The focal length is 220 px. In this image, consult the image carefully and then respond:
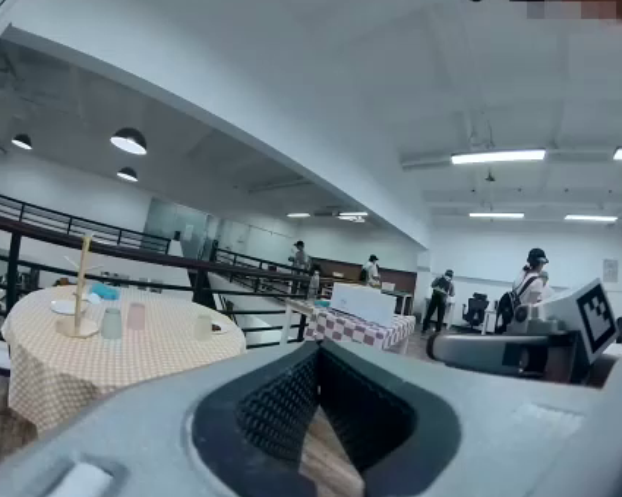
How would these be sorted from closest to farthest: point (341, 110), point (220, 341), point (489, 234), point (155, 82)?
point (220, 341) → point (155, 82) → point (341, 110) → point (489, 234)

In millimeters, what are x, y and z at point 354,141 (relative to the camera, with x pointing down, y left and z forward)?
(-1613, -652, 3054)

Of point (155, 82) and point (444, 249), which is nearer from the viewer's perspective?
point (155, 82)

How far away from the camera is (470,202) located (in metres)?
4.84

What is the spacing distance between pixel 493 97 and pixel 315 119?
246.7cm

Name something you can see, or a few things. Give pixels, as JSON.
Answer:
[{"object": "distant mug tree", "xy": [78, 325]}]

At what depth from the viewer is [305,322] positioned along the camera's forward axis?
2.60 meters

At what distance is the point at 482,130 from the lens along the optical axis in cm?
269.9

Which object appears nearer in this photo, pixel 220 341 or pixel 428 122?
pixel 220 341

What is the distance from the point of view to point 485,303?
4.50m

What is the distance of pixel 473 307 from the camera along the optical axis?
183.82 inches

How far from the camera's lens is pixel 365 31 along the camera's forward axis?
5.847ft

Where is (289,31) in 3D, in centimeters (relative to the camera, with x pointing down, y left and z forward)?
(-258.2, 29.2, 195.2)

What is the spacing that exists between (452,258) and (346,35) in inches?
228.03

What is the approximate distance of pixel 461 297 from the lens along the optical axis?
5.25 metres

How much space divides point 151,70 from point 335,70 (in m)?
2.39

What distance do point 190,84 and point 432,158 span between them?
4121 millimetres

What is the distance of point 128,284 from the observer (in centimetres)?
132.7
